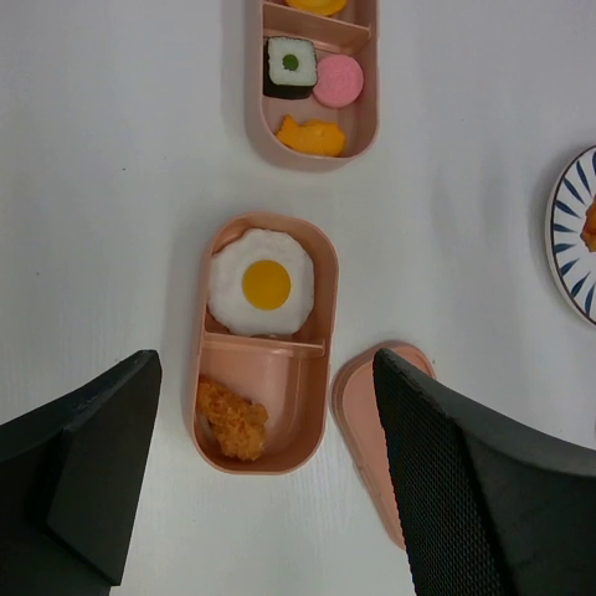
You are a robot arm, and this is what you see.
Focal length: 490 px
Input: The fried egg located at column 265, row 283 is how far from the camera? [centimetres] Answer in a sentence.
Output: The fried egg located at column 265, row 283 has a depth from the camera of 38.3 cm.
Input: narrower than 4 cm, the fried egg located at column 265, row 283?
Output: Nope.
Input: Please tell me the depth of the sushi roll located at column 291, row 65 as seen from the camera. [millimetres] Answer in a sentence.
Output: From the viewpoint of this photo, the sushi roll located at column 291, row 65 is 381 mm away.
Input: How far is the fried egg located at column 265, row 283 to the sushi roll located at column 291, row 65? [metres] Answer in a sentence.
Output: The Euclidean distance from the fried egg located at column 265, row 283 to the sushi roll located at column 291, row 65 measures 0.174 m.
